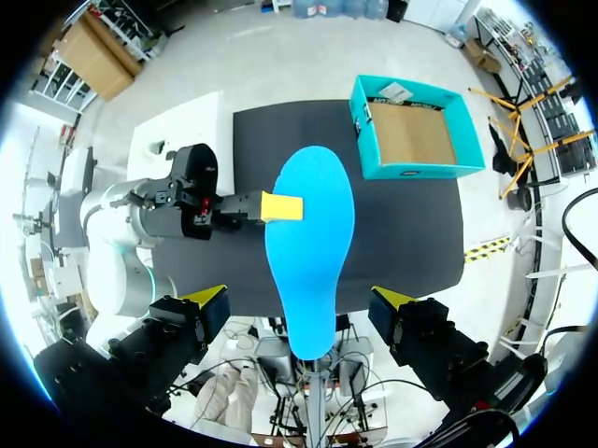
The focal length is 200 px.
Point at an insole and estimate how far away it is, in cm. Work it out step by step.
Position in the image: (311, 252)
Edge pixels: (268, 260), (350, 247)
Apparent size = √((350 − 268)² + (260 − 247)²) = 83 px
True size ≈ 8.0 cm
Depth = focal length × true size / apparent size = 200 × 8.0 / 83 = 19.3 cm
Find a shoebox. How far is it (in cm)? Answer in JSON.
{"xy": [373, 140], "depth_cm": 43.2}
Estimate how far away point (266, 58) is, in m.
1.420
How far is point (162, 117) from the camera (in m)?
0.486
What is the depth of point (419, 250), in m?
0.561
